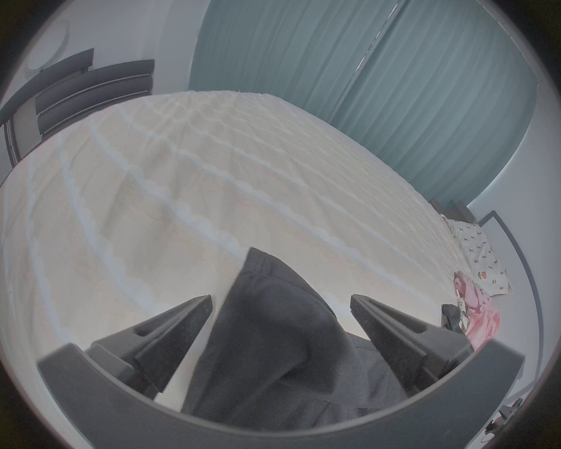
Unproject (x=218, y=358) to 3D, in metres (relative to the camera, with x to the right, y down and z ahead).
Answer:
(-0.039, 0.085, 0.072)

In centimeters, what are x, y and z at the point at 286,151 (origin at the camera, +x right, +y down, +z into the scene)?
(1.5, -15.4, 30.2)

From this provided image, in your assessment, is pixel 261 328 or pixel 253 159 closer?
pixel 261 328

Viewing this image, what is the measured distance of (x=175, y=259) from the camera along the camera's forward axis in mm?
106

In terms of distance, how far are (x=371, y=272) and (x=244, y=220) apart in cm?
17.7

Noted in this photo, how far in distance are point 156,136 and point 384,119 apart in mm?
1433

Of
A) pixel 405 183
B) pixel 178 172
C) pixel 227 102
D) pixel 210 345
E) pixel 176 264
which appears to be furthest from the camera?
pixel 405 183

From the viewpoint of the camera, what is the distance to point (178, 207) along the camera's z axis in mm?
134

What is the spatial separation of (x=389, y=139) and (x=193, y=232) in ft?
4.870

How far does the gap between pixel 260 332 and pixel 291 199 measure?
162 mm

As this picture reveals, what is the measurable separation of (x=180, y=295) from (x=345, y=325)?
14.8cm

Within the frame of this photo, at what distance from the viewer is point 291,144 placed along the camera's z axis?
0.341 metres

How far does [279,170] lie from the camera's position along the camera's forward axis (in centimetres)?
24.3

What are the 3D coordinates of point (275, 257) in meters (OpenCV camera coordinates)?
(-0.004, 0.030, 0.133)

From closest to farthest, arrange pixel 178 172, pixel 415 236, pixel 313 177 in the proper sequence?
1. pixel 178 172
2. pixel 313 177
3. pixel 415 236

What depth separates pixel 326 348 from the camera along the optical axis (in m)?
0.092

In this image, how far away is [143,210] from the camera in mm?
116

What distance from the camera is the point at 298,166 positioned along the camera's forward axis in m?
0.279

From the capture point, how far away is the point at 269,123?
1.294 feet

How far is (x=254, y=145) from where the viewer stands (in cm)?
26.9

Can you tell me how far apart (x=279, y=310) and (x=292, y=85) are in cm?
153.5

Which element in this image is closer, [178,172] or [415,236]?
[178,172]

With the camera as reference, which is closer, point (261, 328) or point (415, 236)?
point (261, 328)
